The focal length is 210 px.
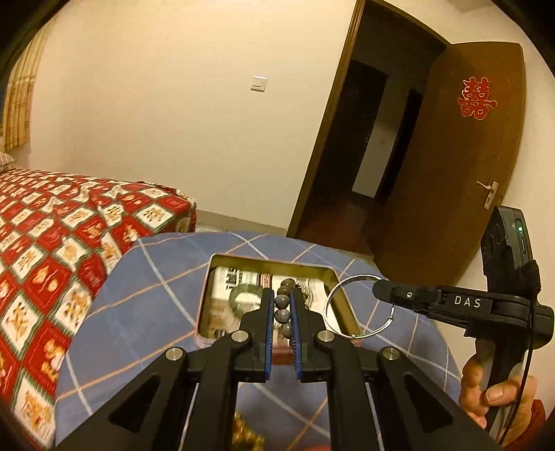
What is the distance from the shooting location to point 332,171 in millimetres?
2936

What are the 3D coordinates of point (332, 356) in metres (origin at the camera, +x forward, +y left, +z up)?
(0.067, -0.019, -0.042)

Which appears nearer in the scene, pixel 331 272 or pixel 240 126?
pixel 331 272

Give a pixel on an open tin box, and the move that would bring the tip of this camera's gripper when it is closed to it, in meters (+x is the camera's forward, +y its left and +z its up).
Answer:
(270, 264), offset (0.199, 0.014, -0.004)

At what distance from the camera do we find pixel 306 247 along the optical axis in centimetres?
45.1

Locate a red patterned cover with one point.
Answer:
(51, 243)

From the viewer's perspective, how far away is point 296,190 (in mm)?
1442

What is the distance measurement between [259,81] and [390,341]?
138.8 cm

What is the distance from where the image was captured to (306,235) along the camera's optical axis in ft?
5.90

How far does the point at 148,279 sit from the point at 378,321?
37.4 cm

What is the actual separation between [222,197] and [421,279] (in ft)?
4.77

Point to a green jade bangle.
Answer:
[246,295]

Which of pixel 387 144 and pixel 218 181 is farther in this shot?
pixel 387 144

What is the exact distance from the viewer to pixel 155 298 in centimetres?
24.9

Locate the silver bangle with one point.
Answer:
[359,277]

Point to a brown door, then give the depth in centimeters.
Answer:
(451,156), 93.6 centimeters

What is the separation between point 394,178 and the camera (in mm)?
2948

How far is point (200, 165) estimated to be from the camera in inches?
51.34

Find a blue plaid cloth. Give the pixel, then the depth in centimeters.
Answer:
(155, 295), 25.3 centimeters

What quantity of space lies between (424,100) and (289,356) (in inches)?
77.13

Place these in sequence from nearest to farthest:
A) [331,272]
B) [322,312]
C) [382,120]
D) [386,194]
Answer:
[322,312] < [331,272] < [382,120] < [386,194]

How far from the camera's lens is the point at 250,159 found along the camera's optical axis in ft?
4.28

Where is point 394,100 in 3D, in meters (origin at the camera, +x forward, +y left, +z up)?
(2.317, -1.703, 2.040)
